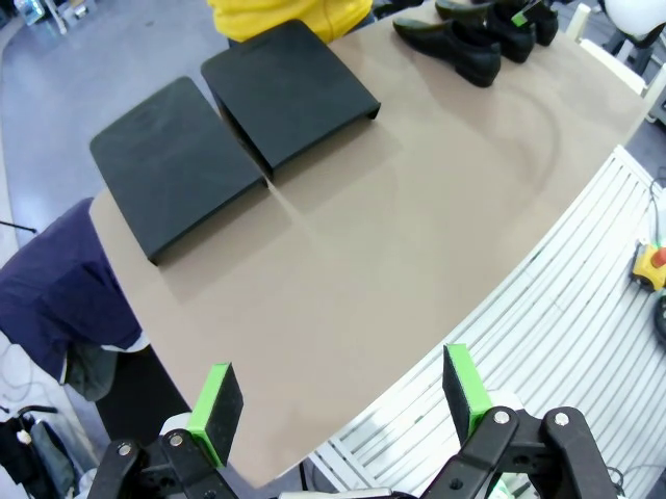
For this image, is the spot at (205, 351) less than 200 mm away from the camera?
Nope

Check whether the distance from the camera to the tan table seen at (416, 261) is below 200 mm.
Nope

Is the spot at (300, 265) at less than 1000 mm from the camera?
Yep

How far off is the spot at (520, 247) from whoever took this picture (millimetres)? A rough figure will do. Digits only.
560

